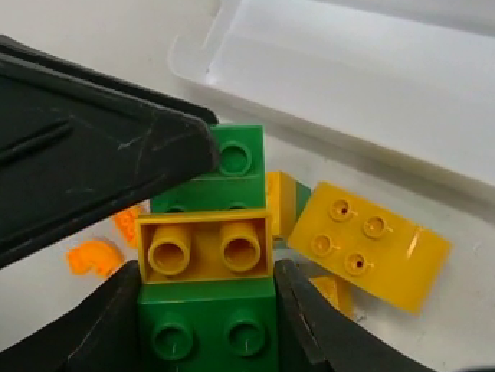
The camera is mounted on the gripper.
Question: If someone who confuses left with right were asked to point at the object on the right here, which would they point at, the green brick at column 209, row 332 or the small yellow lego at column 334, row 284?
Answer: the green brick

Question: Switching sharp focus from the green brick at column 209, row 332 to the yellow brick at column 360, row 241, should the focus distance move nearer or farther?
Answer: farther

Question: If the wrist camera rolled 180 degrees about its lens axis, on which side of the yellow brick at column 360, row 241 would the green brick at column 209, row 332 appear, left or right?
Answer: right

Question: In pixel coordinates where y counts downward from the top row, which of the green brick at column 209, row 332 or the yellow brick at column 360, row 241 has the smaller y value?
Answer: the yellow brick

